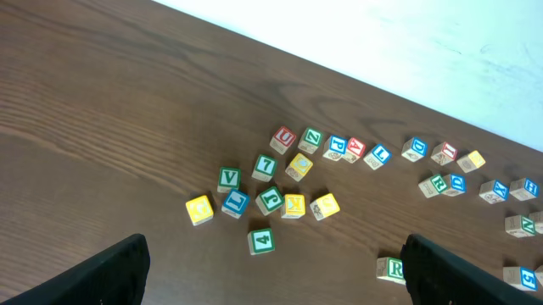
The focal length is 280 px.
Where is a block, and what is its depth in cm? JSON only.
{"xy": [198, 206], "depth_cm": 38.1}
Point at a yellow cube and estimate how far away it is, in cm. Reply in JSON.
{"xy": [293, 208], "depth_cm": 41.1}
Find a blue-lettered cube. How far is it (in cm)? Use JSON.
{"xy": [236, 202], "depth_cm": 39.5}
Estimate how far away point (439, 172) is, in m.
0.542
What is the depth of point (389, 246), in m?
0.454
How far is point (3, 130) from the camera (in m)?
0.391
